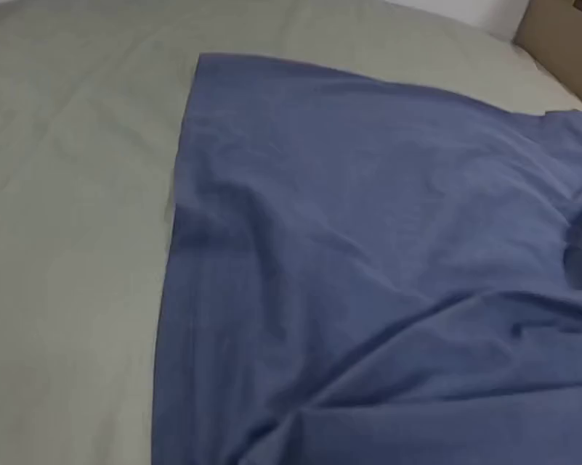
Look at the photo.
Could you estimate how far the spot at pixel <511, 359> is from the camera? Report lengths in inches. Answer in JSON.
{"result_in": 8.1}
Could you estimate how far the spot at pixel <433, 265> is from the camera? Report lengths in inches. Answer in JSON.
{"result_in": 10.3}
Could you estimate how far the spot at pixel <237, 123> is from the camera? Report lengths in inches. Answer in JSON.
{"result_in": 14.2}
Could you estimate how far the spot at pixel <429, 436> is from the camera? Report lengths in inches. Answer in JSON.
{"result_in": 6.4}
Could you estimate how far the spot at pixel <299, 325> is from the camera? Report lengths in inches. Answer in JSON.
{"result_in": 8.1}
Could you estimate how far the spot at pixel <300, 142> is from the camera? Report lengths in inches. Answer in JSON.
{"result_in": 13.8}
